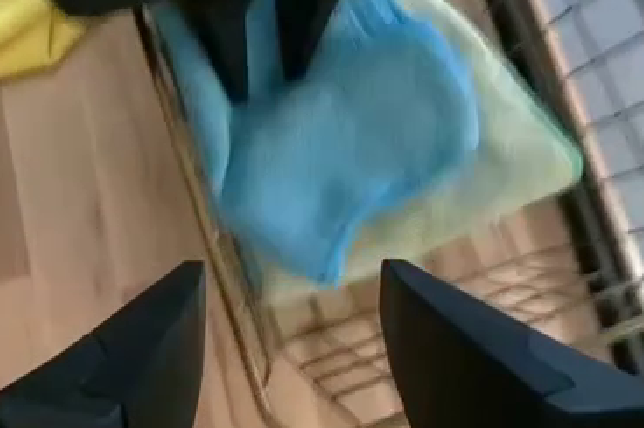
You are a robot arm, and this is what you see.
Along the gripper's pointing direction, the pale green folded towel @ <499, 159> lies ahead of the fingertips by 18 centimeters.
Measured sideways from the fingers, the position of the pale green folded towel @ <499, 159> is 12 centimeters right.
